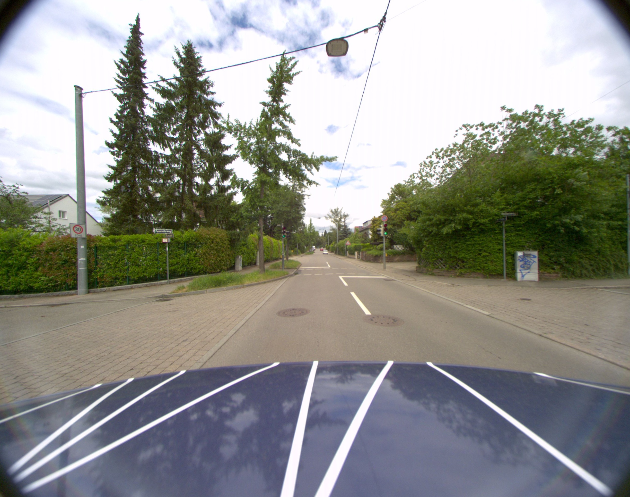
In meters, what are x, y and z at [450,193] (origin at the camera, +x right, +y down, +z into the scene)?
(6.44, -2.76, 10.61)

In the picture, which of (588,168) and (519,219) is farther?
(519,219)

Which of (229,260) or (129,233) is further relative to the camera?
(229,260)

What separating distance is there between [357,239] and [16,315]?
42.9m

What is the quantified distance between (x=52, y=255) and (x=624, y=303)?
799 inches

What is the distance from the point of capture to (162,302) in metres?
8.50

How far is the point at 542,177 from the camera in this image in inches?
319

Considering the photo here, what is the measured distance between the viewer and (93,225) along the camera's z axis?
3129 centimetres

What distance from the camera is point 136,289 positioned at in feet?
34.4

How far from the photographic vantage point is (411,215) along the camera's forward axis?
22.9 m

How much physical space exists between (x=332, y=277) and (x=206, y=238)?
768cm

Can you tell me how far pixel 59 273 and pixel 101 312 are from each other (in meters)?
5.19

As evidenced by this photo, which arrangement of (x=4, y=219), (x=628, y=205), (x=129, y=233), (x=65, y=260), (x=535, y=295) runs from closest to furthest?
(x=535, y=295), (x=628, y=205), (x=65, y=260), (x=129, y=233), (x=4, y=219)

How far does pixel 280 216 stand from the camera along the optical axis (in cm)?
2108

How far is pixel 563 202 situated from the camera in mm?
7709

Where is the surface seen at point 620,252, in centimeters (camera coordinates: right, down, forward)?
(1113, 7, 810)

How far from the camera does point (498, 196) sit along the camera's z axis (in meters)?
8.59

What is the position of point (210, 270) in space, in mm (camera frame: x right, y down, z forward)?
(-6288, 1178, 13116)

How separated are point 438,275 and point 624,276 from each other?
5.93 metres

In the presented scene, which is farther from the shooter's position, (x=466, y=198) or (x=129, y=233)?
(x=129, y=233)

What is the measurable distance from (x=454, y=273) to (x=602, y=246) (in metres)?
4.79

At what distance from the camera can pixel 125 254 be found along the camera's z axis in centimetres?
1041

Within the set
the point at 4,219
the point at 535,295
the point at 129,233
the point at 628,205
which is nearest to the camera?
the point at 535,295
